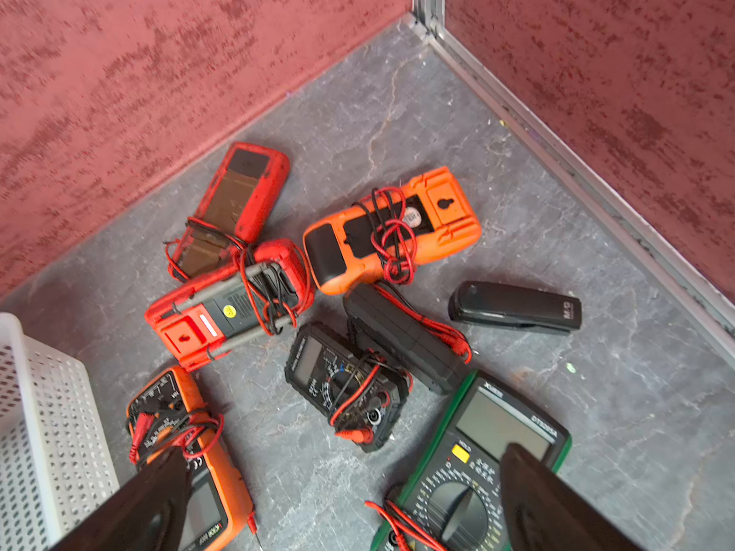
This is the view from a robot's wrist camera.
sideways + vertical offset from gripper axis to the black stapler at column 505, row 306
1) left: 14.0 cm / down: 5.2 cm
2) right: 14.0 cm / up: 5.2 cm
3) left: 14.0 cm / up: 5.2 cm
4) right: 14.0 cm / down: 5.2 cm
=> 4) right: 14.0 cm / down: 5.2 cm
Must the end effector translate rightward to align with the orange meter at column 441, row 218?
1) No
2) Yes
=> 2) Yes
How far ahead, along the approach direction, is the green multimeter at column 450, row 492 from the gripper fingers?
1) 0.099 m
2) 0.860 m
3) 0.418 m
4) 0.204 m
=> 1) 0.099 m
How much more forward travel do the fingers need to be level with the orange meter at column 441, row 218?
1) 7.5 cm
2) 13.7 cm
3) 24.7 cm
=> 3) 24.7 cm
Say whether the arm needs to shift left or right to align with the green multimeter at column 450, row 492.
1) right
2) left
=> 1) right
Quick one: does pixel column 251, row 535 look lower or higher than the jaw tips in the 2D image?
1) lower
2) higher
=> 1) lower
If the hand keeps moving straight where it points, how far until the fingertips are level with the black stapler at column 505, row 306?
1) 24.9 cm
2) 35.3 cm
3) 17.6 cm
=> 3) 17.6 cm
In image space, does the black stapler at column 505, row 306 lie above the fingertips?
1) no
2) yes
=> 2) yes
